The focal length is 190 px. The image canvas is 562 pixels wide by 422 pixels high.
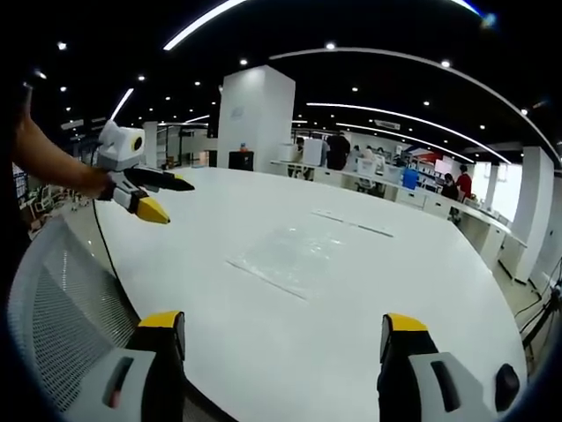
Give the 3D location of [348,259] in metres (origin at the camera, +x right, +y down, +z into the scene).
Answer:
(0.145, 0.104, 0.377)

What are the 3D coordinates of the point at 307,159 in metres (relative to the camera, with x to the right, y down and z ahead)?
(0.396, -0.783, 2.739)

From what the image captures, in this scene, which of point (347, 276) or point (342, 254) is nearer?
point (347, 276)

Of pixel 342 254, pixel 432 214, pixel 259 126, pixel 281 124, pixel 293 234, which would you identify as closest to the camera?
pixel 342 254

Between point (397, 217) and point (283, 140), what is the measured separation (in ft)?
9.882

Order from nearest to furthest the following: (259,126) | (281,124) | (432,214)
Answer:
(432,214)
(259,126)
(281,124)

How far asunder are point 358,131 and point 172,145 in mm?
6221

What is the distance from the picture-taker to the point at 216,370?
0.442 ft

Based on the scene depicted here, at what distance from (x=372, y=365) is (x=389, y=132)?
666.0 centimetres

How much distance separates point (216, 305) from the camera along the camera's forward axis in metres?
0.230

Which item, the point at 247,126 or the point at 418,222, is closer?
the point at 418,222

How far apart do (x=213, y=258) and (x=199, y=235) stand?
10.9cm

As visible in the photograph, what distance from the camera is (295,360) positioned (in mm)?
159

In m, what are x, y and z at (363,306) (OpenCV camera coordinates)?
(0.131, 0.148, 0.245)

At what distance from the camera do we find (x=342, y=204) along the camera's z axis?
81.1 centimetres

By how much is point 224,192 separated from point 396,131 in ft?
20.788

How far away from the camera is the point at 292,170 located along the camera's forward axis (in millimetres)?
3393

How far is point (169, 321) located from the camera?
2.86 inches

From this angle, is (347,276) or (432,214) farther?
(432,214)

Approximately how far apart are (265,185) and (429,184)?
5.010 m

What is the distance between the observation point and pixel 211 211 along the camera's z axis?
582 millimetres

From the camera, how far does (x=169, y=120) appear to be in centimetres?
500.2

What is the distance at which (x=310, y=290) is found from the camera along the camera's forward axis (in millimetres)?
281
